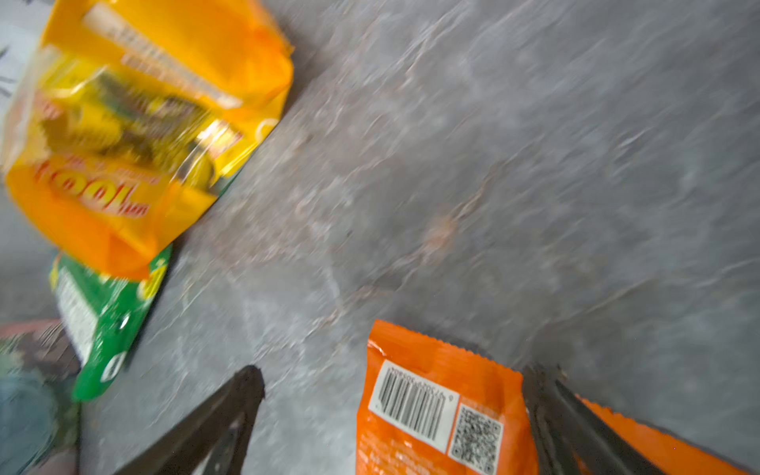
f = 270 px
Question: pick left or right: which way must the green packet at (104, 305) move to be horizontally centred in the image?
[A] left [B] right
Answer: B

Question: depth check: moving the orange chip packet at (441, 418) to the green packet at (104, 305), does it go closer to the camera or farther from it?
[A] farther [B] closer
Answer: A

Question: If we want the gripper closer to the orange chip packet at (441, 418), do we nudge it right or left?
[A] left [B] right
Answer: B

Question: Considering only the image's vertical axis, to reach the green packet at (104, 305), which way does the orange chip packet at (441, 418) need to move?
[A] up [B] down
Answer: A

